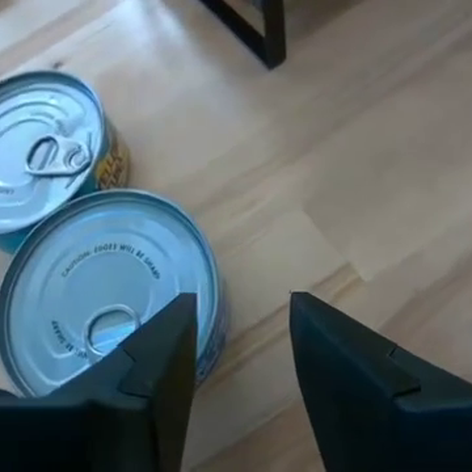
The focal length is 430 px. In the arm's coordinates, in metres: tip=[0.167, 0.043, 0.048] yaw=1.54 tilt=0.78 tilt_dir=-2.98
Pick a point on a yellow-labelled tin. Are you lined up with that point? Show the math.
Yellow-labelled tin: at (25, 146)
Spot straight below the gripper: (267, 353)
Gap right in the image ~ -0.103 m
Gap up in the image ~ 0.090 m
Image right, in the arm's axes = (cos(yaw), sin(yaw)) = (cos(1.54), sin(1.54)) = (0.031, 1.000)
Image up, in the arm's axes = (-sin(yaw), cos(yaw)) = (-1.000, 0.031)
Move = gap right * image right + gap up * image up = -0.103 * (0.031, 1.000) + 0.090 * (-1.000, 0.031) = (-0.093, -0.100) m
New position = tip + move = (0.167, 0.043) + (-0.093, -0.100) = (0.074, -0.057) m
Distance to move = sqrt((-0.093)**2 + (-0.100)**2) = 0.137 m
Lined up (within 0.02 m)? 0.137 >= 0.02, so no
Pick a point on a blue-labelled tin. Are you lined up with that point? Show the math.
Blue-labelled tin: at (96, 281)
Spot straight below the gripper: (267, 353)
Gap right in the image ~ -0.061 m
Gap up in the image ~ 0.023 m
Image right, in the arm's axes = (cos(yaw), sin(yaw)) = (cos(1.54), sin(1.54)) = (0.031, 1.000)
Image up, in the arm's axes = (-sin(yaw), cos(yaw)) = (-1.000, 0.031)
Move = gap right * image right + gap up * image up = -0.061 * (0.031, 1.000) + 0.023 * (-1.000, 0.031) = (-0.025, -0.060) m
New position = tip + move = (0.167, 0.043) + (-0.025, -0.060) = (0.142, -0.017) m
Distance to move = sqrt((-0.025)**2 + (-0.060)**2) = 0.065 m
Lined up (within 0.02 m)? 0.065 >= 0.02, so no
